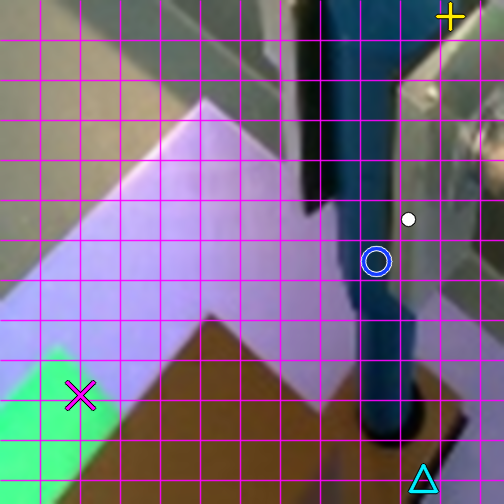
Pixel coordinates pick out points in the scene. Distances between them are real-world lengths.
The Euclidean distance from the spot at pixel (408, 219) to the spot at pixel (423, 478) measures eight centimetres.
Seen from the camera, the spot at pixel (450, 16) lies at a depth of twelve centimetres.
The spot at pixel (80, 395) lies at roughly fifteen centimetres from the camera.
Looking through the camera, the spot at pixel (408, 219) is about twelve centimetres away.
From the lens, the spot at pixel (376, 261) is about fifteen centimetres away.
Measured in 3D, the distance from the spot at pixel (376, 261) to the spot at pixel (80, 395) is six centimetres.
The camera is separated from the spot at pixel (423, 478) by nineteen centimetres.
